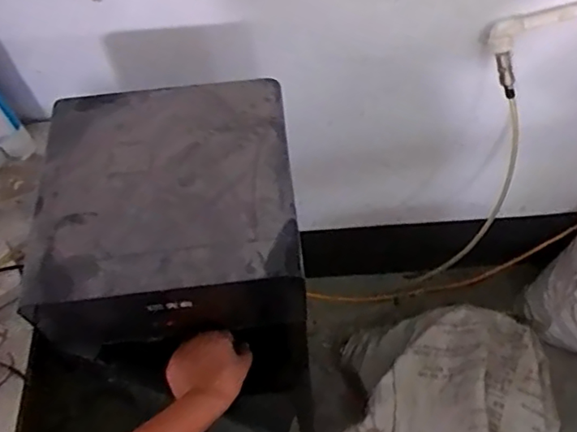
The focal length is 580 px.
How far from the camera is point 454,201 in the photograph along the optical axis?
4.459 feet

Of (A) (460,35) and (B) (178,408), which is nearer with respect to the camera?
(B) (178,408)

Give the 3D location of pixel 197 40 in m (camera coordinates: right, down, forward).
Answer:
(-0.145, -0.283, 0.907)

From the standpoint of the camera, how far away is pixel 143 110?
75.3 cm

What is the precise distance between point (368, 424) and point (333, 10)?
0.854 metres

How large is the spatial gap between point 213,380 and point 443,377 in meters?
0.838

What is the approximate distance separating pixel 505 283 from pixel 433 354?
1.217 feet

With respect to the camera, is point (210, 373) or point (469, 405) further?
point (469, 405)

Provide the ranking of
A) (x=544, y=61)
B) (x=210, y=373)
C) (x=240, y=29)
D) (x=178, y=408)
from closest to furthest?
(x=178, y=408), (x=210, y=373), (x=240, y=29), (x=544, y=61)

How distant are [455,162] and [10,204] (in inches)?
33.93

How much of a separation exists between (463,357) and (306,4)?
930 mm

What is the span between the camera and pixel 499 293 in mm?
1648

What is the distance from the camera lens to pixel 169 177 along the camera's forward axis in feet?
2.185

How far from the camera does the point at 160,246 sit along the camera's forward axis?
0.636 meters

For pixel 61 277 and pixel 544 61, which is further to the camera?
pixel 544 61

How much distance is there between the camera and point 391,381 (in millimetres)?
1301

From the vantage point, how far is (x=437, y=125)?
1.097 meters

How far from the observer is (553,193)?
52.96 inches

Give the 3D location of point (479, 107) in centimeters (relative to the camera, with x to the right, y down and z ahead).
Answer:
(36.2, -20.6, 107.3)

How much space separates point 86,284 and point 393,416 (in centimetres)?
85.1

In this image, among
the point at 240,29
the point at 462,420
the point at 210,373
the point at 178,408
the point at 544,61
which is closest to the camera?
the point at 178,408

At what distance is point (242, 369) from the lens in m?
0.706

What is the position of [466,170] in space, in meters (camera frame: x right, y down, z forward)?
(0.391, -0.102, 1.256)
